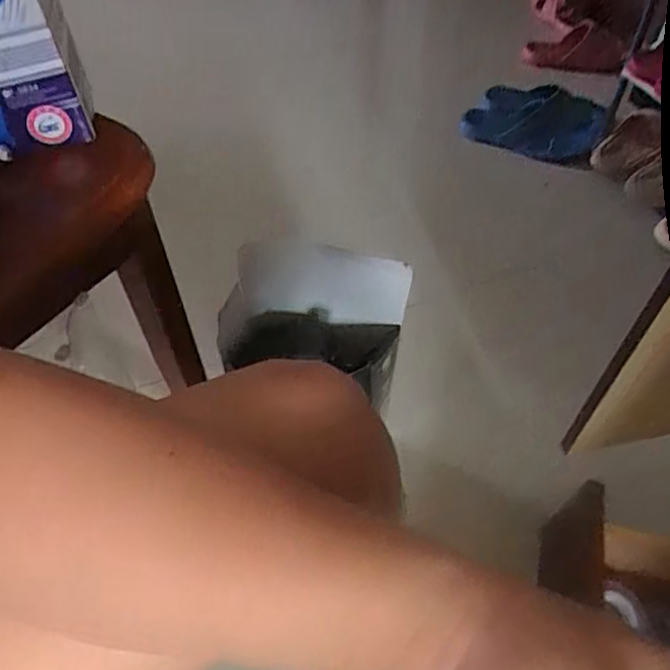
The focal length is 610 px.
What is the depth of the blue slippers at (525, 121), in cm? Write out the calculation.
Opposite edges: (468, 109), (595, 147)
Actual size ≈ 25.2 cm
Size in pixels = √((595 − 468)² + (147 − 109)²) = 133 px
Depth = focal length × actual size / size in pixels = 610 × 25.2 / 133 = 115.6 cm
